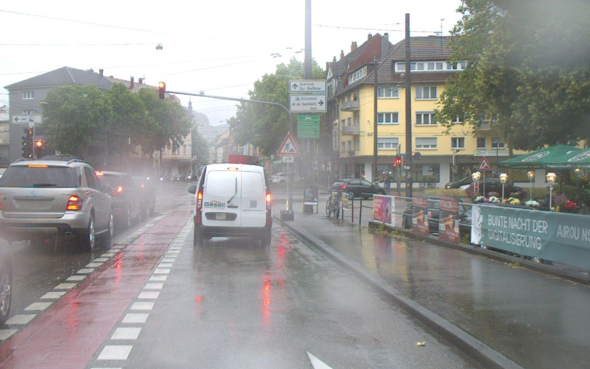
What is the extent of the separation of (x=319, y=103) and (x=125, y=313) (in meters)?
25.2

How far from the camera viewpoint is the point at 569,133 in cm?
3486

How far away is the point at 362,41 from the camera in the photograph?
31.9 metres

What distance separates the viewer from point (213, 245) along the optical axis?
14.7 metres

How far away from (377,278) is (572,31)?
2475 centimetres

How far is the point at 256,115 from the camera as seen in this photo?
1277 inches

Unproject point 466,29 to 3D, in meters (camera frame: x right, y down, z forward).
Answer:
(13.80, -11.85, 55.57)

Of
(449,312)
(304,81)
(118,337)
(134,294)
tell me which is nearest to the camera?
(118,337)

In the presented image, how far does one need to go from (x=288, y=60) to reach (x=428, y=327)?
2584cm

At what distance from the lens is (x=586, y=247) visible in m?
9.61

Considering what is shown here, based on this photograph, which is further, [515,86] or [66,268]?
[515,86]

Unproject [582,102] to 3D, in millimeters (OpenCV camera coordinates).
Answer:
(13037, -3528, 31416)

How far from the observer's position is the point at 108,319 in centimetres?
739

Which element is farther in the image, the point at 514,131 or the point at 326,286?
the point at 514,131

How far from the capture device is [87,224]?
13309 millimetres

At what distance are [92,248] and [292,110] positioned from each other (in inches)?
783

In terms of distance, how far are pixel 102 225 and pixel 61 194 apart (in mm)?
933

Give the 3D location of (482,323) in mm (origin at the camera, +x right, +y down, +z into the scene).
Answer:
(1873, 1320, 6921)

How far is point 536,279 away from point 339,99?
22.0 metres

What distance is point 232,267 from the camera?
48.7ft

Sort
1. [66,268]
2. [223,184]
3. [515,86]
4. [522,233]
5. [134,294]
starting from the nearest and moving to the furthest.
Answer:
1. [134,294]
2. [522,233]
3. [66,268]
4. [223,184]
5. [515,86]

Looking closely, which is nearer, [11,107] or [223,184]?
[223,184]

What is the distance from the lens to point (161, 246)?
1445cm
